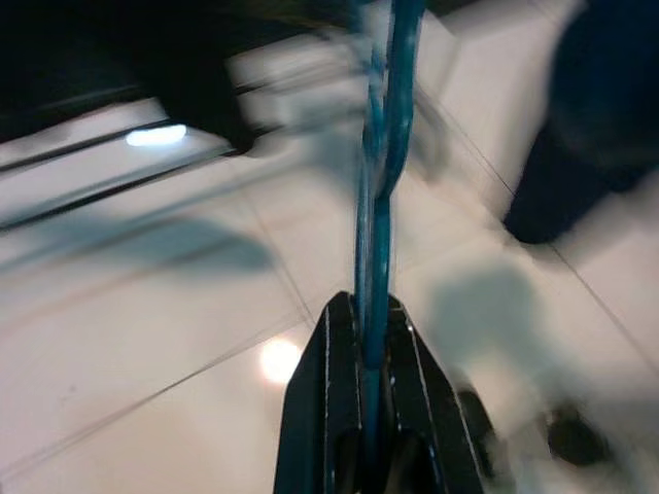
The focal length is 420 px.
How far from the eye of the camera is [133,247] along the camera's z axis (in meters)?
0.881

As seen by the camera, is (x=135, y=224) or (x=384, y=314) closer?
(x=384, y=314)

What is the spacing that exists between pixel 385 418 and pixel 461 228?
2.985ft

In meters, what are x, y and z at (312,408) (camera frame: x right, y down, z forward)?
(-0.004, 0.027, 0.071)

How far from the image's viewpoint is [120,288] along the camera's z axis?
0.849m

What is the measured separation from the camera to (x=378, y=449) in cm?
6.9

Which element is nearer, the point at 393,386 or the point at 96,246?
the point at 393,386

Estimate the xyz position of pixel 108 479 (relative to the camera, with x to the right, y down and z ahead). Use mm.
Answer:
(-375, 383, 702)

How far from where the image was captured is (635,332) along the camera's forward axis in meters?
0.878

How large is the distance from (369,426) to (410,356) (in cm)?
1.4

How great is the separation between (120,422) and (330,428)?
818 mm

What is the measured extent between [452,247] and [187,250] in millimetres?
562

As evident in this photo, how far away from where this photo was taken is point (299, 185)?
38.26 inches

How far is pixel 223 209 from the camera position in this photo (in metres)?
0.931

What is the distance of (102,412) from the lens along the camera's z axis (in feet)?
2.444

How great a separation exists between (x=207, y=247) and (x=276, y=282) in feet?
0.545

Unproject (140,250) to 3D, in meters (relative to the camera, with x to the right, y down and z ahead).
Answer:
(-0.404, 0.005, 0.880)

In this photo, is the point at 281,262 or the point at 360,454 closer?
the point at 360,454

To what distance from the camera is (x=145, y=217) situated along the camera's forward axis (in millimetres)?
907

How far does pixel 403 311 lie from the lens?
0.090 metres

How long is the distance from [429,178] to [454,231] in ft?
0.471
